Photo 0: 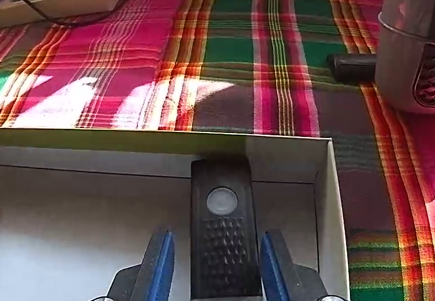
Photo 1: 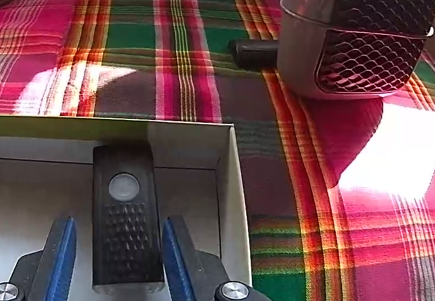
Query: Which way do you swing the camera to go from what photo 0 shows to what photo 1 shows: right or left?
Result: right
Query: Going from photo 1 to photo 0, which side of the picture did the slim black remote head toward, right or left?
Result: right
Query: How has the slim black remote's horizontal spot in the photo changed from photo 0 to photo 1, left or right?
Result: left
